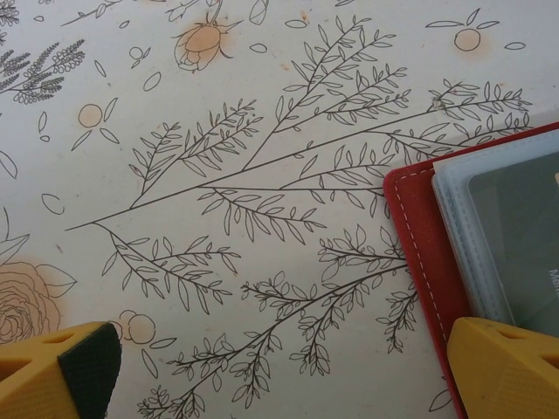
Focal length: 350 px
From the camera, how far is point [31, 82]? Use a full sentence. The distance from the camera to point [31, 82] is 12.9 cm.
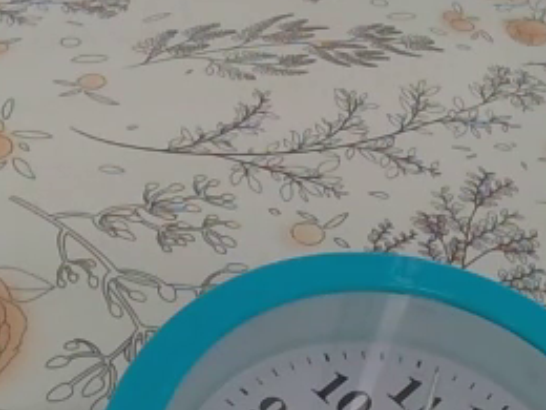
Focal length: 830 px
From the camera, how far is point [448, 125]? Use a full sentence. The distance from the camera to point [448, 125] is 27.3 cm.
